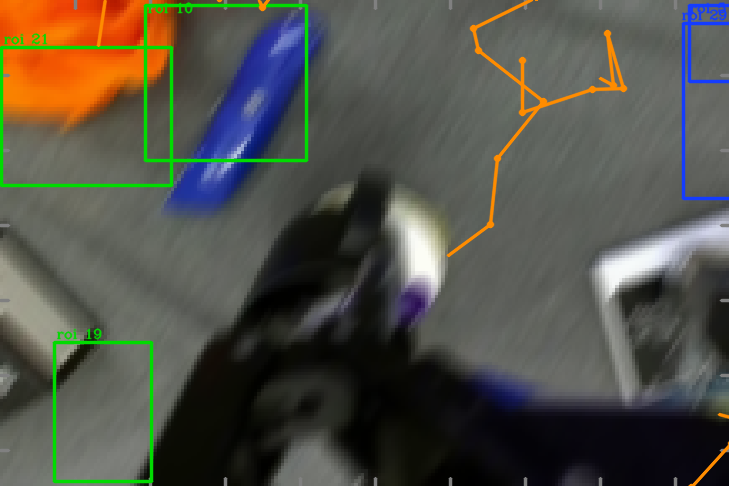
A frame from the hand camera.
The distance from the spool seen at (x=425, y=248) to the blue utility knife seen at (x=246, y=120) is 13.1 cm.
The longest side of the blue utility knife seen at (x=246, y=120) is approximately 13.4 cm.
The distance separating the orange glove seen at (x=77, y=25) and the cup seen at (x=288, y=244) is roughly 13.9 cm.
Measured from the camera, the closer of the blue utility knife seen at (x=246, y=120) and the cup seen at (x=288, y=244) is the cup.
